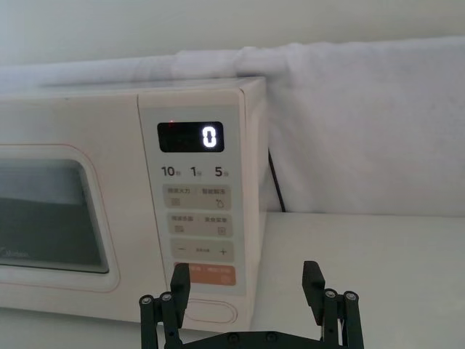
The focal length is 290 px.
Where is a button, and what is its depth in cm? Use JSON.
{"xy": [186, 249], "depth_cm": 25.9}
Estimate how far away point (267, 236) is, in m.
0.48
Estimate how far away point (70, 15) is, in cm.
56.2
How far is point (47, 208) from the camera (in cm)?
27.8
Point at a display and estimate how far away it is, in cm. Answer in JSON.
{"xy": [178, 137], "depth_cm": 22.3}
